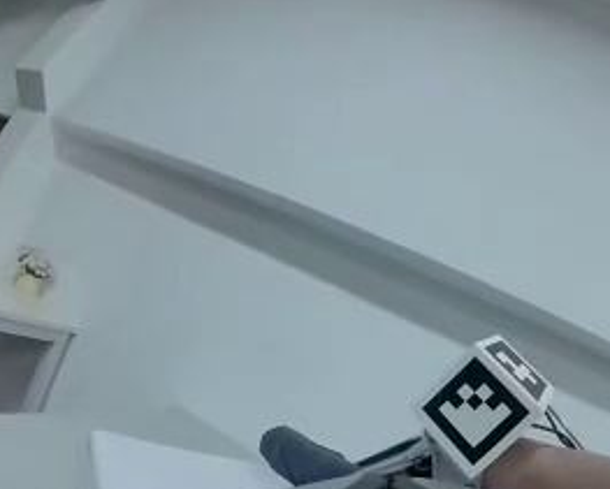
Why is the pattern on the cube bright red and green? It isn't; it's black and white
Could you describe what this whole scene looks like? The view is tilted and shows a mostly pale, plain room with a long ledge or band running diagonally across it. A small pot of flowers sits on a white surface at the left. At the bottom are a dark grey-blue rounded shape, something flat and white, and a patterned cube near what looks like part of an arm.
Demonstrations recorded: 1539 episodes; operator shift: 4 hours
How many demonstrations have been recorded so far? 1539 episodes
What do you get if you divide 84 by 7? Dividing 84 by 7 gives 12.
The spot at pixel (x=597, y=42) from the spot at (x=300, y=457), distance? roughly 156.0 cm
From the camera's point of view, is the spot at (x=300, y=457) or the spot at pixel (x=441, y=388) farther away? the spot at (x=300, y=457)
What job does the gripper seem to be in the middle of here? Unclear; no task is plainly visible
